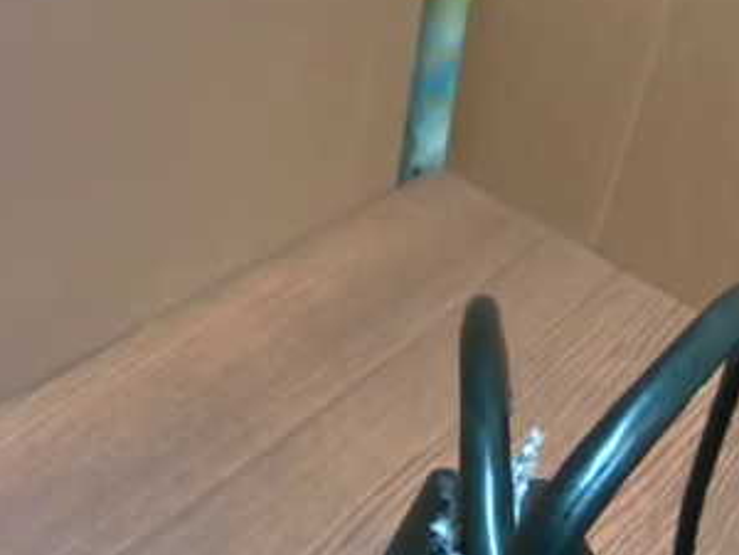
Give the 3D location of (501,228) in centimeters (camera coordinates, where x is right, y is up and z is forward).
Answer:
(14.6, 5.4, 86.6)

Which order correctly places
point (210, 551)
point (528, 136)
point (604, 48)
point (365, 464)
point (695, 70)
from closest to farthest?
point (210, 551)
point (365, 464)
point (695, 70)
point (604, 48)
point (528, 136)

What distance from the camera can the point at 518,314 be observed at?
2.502 feet

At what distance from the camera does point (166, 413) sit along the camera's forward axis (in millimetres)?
655

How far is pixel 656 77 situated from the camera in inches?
27.60

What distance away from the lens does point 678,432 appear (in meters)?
0.66

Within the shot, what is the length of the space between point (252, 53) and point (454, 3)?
10.43 inches

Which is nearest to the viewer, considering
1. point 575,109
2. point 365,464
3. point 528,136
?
point 365,464

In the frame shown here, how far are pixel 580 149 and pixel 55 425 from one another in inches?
20.78

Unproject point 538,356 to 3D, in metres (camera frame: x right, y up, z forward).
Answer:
(0.156, -0.072, 0.724)

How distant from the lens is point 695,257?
0.76 m

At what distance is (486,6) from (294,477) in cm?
49.8

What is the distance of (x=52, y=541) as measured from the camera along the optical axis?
1.878 ft

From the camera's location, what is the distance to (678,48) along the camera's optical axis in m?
0.67

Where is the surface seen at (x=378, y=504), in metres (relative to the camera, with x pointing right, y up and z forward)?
(0.009, -0.164, 0.601)

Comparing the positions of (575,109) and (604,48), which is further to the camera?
(575,109)

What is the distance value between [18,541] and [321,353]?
0.25 metres

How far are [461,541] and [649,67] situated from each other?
2.320 ft

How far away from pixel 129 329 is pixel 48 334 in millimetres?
74

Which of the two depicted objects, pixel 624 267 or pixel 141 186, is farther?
pixel 624 267

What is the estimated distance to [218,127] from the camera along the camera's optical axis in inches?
26.39

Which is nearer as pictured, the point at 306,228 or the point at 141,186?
the point at 141,186

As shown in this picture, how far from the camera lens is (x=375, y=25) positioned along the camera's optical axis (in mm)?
746
